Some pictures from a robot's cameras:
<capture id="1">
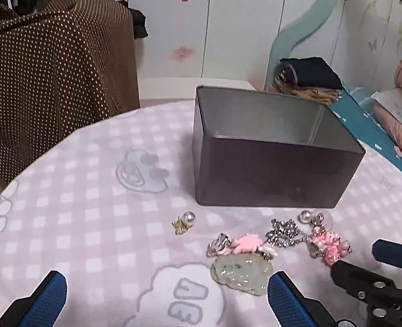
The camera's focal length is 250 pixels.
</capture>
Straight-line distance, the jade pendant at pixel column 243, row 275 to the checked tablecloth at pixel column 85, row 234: 12 cm.
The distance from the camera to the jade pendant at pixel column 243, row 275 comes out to 16 cm.
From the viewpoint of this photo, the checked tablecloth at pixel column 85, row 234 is 17 cm away.
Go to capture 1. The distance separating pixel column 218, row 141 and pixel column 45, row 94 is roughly 55 cm.
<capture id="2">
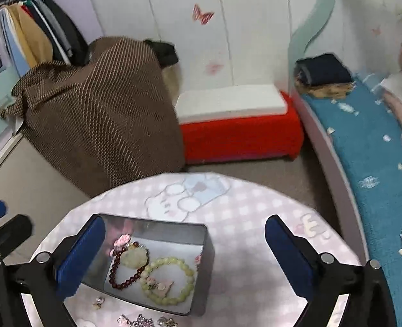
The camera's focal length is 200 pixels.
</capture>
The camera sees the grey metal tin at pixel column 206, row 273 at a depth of 19 cm.
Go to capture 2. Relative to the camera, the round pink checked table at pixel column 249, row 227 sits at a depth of 25 cm.
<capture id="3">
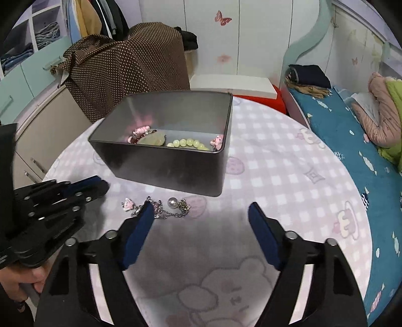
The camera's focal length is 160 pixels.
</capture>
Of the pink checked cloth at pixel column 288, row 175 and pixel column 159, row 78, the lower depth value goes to the pink checked cloth at pixel column 288, row 175.
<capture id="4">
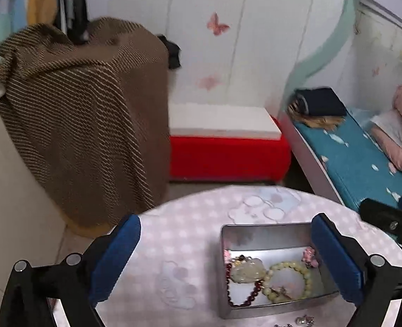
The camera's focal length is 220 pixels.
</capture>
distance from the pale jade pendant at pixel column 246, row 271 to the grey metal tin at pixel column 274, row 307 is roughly 7 cm
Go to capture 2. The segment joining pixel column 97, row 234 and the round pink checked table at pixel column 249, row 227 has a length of 20 cm.
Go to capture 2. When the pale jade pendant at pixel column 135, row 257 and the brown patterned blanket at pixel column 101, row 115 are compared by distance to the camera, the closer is the pale jade pendant.
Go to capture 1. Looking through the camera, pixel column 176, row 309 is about 14 cm away.
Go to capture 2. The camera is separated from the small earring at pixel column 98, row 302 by 20 cm.
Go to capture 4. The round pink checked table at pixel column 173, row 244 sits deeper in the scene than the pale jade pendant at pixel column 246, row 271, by 4 cm.
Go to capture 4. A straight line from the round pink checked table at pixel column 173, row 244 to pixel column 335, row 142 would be 108 cm long.
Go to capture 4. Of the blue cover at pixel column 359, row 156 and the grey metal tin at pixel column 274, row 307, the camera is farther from the blue cover.
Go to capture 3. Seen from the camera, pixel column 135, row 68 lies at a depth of 46 cm.
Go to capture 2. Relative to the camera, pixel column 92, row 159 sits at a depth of 65 cm.
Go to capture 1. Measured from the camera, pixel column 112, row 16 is 65 cm away.
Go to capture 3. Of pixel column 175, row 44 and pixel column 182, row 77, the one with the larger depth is pixel column 182, row 77.
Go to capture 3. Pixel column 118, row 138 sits 18 cm from the camera.
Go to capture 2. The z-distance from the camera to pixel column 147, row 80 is 74 cm.
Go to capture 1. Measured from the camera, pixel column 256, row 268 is 16 cm away.
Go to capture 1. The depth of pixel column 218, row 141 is 17 cm.
